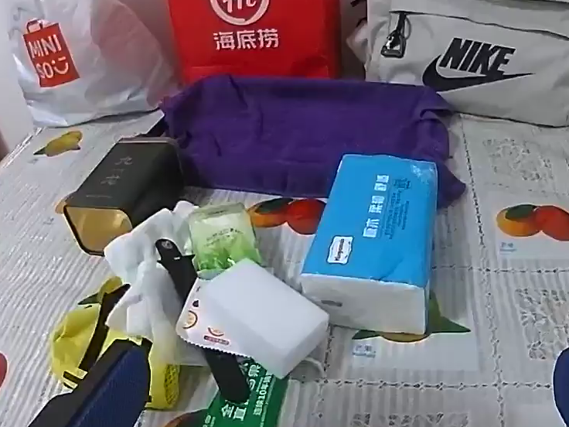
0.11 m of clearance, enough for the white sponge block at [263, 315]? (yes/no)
yes
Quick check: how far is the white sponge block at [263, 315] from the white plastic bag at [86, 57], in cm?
47.6 cm
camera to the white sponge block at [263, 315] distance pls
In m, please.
0.307 m
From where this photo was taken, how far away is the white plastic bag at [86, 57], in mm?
551 mm
